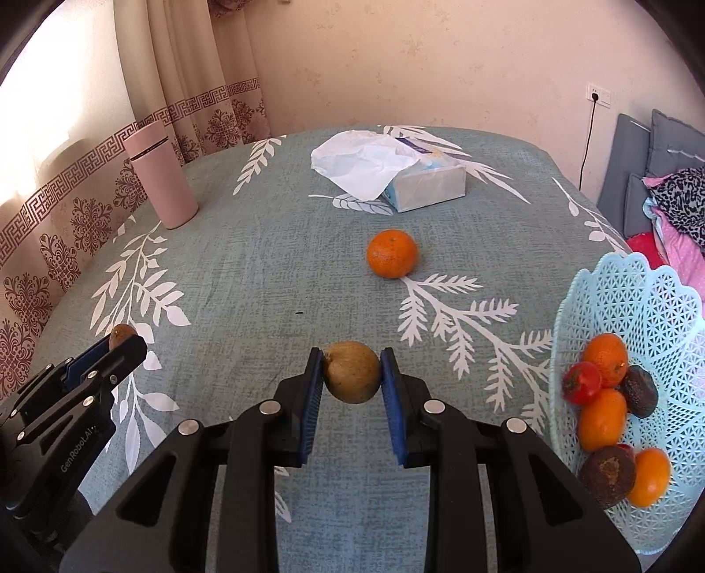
Is the pink cylindrical bottle near (153, 158) lost if only the left half of the frame is kept?
a) yes
b) no
b) no
To hold on to the pink cylindrical bottle near (153, 158) with a single half-width crop, which side should I cut away, left or right?
a) right
b) left
a) right
Suppose the picture is drawn on a screen starting at its top row. Which shows up first, the orange near (392, 253) or the pink cylindrical bottle near (153, 158)?
a) the orange
b) the pink cylindrical bottle
b) the pink cylindrical bottle
